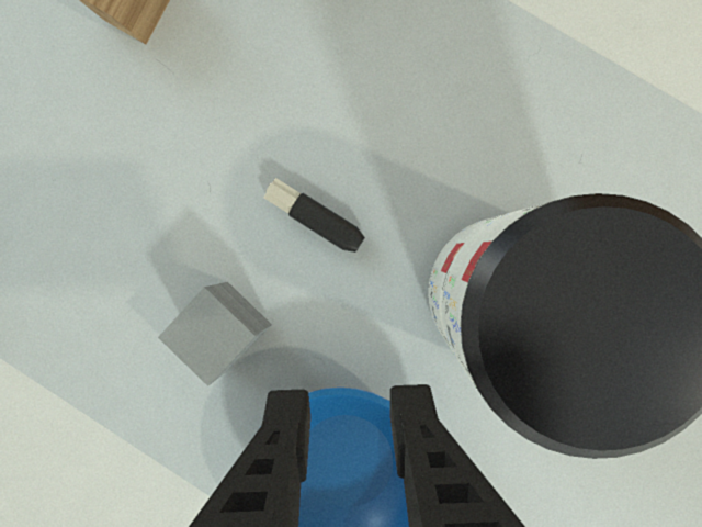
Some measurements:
measured depth of the cube at (214, 331) ... 22cm
the bowl at (351, 463) to the cube at (214, 331) dist ... 10cm
viewer distance to the plug at (315, 216) ... 23cm
range the spot at (694, 105) to the plug at (315, 216) ... 19cm
the bowl at (351, 463) depth value ... 24cm
less depth (the can at (578, 322) vs the spot at (684, 164)) ... The can at (578, 322)
the spot at (504, 342) or the spot at (471, 427) farther away ... The spot at (471, 427)
